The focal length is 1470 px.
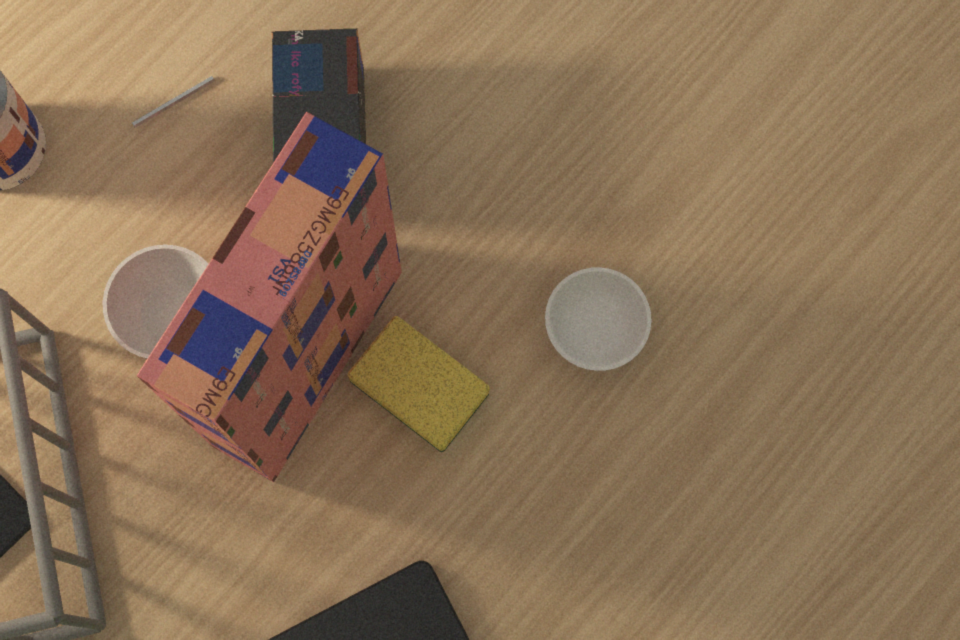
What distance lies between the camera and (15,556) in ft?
3.58

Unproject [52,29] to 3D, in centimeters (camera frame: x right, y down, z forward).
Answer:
(-34.7, -23.5, 119.1)

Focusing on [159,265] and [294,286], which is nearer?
[294,286]

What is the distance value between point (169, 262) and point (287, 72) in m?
0.17

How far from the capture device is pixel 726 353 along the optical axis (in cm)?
113.2

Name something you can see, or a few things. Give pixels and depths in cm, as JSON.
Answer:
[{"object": "bowl", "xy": [598, 319], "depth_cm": 113.3}]

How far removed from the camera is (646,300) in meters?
1.11

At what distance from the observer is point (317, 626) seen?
1.07 m

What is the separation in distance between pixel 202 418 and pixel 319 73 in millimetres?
332

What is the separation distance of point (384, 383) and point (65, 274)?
26.8 cm

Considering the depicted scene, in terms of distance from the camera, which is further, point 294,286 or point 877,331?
point 877,331

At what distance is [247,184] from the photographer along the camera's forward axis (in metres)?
1.16

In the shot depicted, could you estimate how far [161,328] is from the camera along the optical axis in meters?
1.13

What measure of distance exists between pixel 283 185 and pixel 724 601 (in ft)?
1.52

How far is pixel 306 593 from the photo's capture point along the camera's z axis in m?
1.08

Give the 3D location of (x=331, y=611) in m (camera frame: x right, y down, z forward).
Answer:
(-0.108, 0.212, 1.070)

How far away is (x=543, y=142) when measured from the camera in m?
1.17

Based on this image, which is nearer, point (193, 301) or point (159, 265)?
point (193, 301)
